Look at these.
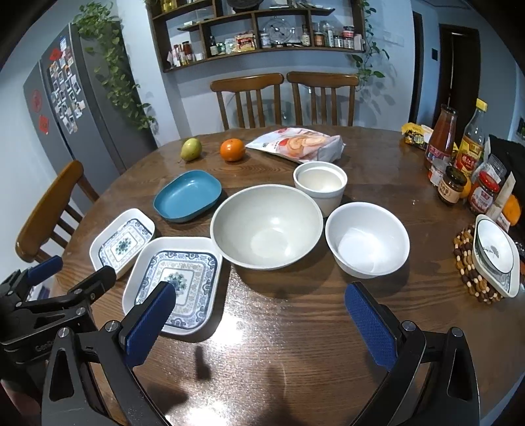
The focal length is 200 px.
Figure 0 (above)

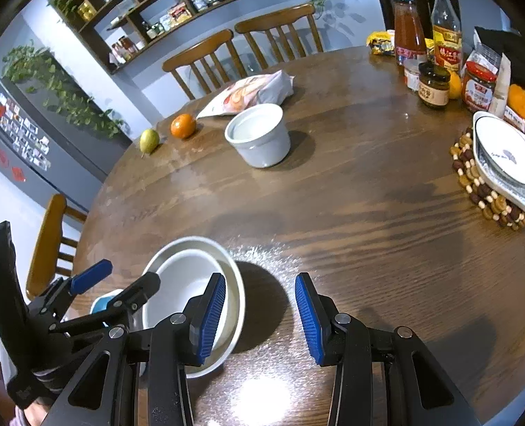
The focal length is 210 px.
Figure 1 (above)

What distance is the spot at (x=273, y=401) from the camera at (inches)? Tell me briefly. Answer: Estimated at 5.8 inches.
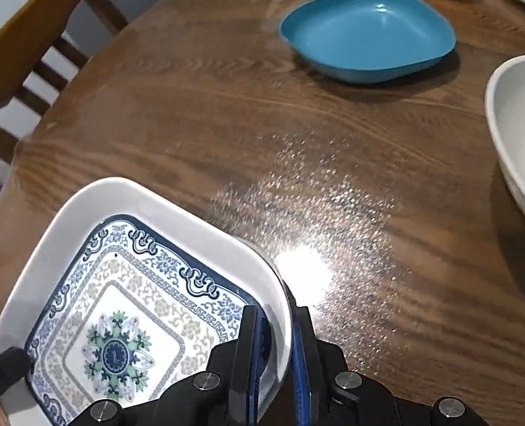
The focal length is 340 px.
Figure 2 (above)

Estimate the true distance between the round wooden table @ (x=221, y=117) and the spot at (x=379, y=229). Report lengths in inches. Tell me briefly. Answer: Somewhere around 5.9 inches.
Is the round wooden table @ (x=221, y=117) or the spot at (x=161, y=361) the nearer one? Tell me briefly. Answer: The spot at (x=161, y=361).
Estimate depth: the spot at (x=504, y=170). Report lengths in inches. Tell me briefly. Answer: 5.0 inches or so.
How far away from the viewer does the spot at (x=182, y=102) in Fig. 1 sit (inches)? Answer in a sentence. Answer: The spot at (x=182, y=102) in Fig. 1 sits about 52.9 inches away.
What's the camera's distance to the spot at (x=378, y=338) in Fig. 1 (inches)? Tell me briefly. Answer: Estimated at 2.6 inches.
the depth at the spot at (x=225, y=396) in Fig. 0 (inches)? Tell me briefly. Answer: About 6.3 inches.
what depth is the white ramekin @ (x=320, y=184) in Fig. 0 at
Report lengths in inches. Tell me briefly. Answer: About 12.8 inches.
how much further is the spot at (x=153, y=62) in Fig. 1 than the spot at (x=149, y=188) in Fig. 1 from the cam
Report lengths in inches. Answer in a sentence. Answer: The gap is 23.7 inches.
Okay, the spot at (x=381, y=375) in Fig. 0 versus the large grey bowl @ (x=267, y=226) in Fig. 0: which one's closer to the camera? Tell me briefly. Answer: Should be the spot at (x=381, y=375) in Fig. 0.
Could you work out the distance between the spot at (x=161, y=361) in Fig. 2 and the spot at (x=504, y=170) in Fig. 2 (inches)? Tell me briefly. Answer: 7.0 inches or so.
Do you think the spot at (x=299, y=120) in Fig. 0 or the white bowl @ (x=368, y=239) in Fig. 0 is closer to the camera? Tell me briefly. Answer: The white bowl @ (x=368, y=239) in Fig. 0, it seems.
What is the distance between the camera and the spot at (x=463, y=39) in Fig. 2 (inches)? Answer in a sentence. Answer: Its depth is about 9.4 inches.
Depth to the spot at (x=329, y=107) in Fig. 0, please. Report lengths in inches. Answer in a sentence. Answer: I'd estimate 43.7 inches.
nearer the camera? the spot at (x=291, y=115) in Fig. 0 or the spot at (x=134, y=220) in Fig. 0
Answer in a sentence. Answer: The nearer one is the spot at (x=134, y=220) in Fig. 0.
